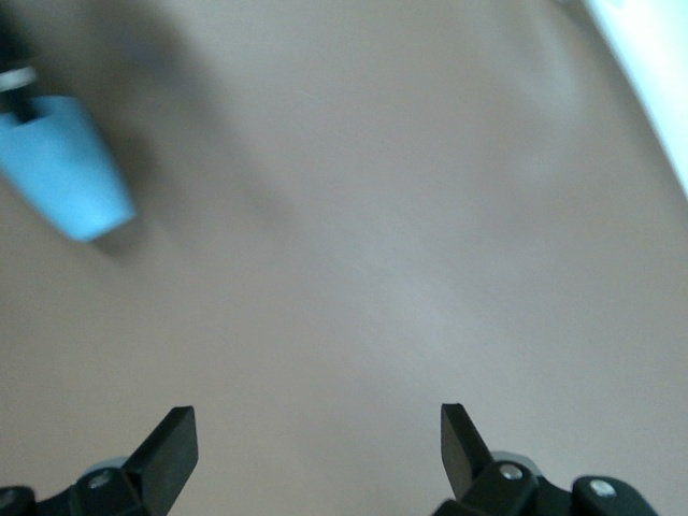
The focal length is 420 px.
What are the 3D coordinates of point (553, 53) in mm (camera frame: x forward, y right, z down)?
(416, 208, -208)

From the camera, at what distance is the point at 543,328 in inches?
18.51

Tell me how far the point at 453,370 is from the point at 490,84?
306 millimetres

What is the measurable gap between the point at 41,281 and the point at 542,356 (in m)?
0.537

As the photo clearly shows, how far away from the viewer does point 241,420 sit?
45.2cm

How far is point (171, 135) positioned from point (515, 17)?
0.354 meters

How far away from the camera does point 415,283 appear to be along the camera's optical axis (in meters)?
0.444

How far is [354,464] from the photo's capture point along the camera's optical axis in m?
0.477

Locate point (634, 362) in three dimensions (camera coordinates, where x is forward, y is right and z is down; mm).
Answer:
(491, 343, 123)

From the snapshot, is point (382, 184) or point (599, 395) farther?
point (599, 395)

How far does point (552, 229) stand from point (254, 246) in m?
0.318

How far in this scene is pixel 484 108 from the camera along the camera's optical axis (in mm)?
418

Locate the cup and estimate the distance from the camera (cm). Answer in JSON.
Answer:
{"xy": [65, 171], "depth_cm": 33.5}

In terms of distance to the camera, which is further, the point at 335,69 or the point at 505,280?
the point at 505,280

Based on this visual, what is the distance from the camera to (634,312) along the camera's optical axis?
18.85 inches

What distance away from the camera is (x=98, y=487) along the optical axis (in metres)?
0.101

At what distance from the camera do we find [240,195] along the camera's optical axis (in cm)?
40.9
